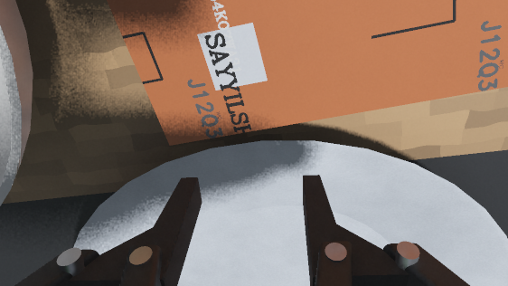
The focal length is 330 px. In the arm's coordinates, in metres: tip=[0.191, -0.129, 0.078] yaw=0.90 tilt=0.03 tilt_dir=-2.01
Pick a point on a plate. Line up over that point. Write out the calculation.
Plate: pixel (266, 240)
Where the gripper would land: (264, 104)
Error right in the picture ≈ -0.002 m
Error up in the picture ≈ -0.081 m
Picture right, in the arm's axes = (cos(yaw), sin(yaw)) = (cos(0.90), sin(0.90)) = (0.622, 0.783)
Picture up, in the arm's axes = (-sin(yaw), cos(yaw)) = (-0.783, 0.622)
Move = error right × picture right + error up × picture up = -0.002 × (0.622, 0.783) + (-0.081) × (-0.783, 0.622) = (0.062, -0.052) m
Goal = tip + move = (0.191, -0.129) + (0.062, -0.052) = (0.253, -0.181) m
Distance to move = √(0.062² + (-0.052)²) = 0.081 m
Lined up to begin with (within 0.02 m)? 0.081 ≥ 0.02, so no
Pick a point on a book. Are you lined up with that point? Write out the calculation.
Book: pixel (344, 5)
Where the gripper would land: (264, 104)
Error right in the picture ≈ 0.029 m
Error up in the picture ≈ 0.047 m
Picture right, in the arm's axes = (cos(yaw), sin(yaw)) = (cos(0.90), sin(0.90)) = (0.622, 0.783)
Picture up, in the arm's axes = (-sin(yaw), cos(yaw)) = (-0.783, 0.622)
Move = error right × picture right + error up × picture up = 0.029 × (0.622, 0.783) + 0.047 × (-0.783, 0.622) = (-0.019, 0.052) m
Goal = tip + move = (0.191, -0.129) + (-0.019, 0.052) = (0.172, -0.077) m
Distance to move = √((-0.019)² + 0.052²) = 0.055 m
Lined up (within 0.02 m)? 0.055 ≥ 0.02, so no
